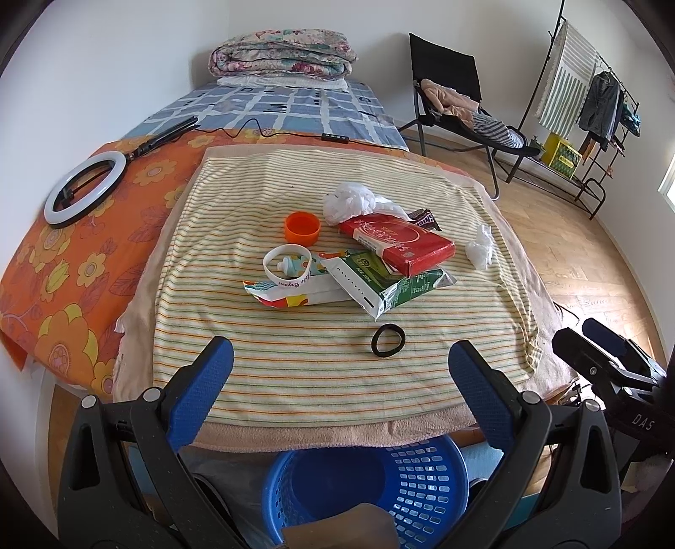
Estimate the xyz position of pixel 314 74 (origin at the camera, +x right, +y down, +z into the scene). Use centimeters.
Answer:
(-12.2, -96.5, 104.3)

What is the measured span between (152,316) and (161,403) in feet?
0.749

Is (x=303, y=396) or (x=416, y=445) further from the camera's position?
(x=416, y=445)

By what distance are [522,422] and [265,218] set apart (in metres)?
0.363

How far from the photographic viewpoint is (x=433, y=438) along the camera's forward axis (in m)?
0.270

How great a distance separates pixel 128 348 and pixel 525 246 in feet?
4.718

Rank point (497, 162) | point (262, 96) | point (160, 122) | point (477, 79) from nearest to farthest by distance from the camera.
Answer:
point (160, 122)
point (262, 96)
point (477, 79)
point (497, 162)

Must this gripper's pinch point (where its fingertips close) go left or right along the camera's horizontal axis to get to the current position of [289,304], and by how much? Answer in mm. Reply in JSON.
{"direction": "left", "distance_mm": 50}

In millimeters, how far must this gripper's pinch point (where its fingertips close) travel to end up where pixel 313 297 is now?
150

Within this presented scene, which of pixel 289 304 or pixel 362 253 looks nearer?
pixel 289 304

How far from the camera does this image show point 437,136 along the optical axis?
1.750 meters

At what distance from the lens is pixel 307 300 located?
0.275 m

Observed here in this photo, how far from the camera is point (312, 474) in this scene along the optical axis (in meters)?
0.381

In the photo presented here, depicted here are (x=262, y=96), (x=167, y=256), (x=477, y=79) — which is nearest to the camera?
(x=167, y=256)

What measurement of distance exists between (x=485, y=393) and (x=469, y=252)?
1.135 ft

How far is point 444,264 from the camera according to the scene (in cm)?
36.6

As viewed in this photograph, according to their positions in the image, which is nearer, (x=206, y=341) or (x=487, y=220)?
(x=206, y=341)

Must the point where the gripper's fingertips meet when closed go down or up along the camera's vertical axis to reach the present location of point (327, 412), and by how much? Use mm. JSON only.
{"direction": "down", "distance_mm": 101}

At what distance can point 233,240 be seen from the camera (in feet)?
1.042

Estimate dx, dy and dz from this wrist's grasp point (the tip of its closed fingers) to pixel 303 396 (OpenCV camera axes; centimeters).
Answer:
(-3.3, 8.8, 9.3)

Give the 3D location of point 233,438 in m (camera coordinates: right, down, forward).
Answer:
(-0.096, 0.156, 0.185)

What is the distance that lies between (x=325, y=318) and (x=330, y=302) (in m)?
0.021

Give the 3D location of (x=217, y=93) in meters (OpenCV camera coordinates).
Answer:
(-0.560, -0.804, 0.917)

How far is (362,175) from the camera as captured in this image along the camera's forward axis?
46.7 centimetres

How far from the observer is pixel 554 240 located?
46.37 inches

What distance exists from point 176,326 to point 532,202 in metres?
2.022

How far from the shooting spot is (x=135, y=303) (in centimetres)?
23.6
